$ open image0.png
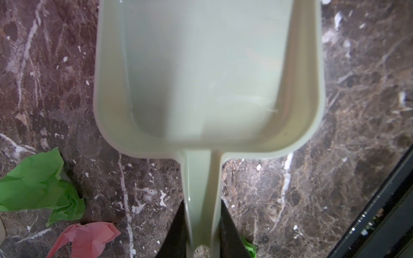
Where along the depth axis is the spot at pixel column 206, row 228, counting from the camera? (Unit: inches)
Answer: 2.8 inches.
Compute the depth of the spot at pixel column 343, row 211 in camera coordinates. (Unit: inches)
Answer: 5.3 inches.
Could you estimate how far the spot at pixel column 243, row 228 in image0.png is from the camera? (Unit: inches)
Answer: 6.1 inches.
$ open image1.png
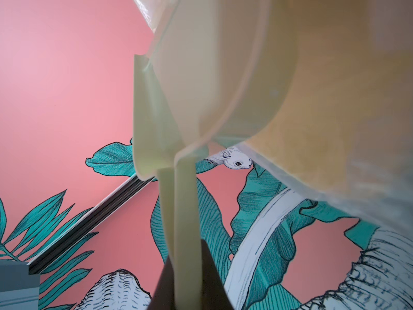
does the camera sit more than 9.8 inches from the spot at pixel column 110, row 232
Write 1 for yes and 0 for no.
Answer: 1
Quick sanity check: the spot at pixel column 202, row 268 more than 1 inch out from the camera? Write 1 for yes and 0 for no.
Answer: 1
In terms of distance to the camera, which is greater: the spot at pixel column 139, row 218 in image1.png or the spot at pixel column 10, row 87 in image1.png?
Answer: The spot at pixel column 139, row 218 in image1.png.
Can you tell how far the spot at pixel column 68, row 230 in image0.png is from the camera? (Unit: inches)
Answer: 7.3 inches.
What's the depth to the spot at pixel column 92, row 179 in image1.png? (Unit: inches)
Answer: 18.2 inches.
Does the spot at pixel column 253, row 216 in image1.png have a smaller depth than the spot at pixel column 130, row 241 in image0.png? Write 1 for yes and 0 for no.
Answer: 0
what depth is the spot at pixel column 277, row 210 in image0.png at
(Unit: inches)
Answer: 5.7 inches.
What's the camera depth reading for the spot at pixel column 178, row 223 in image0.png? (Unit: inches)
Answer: 2.9 inches.
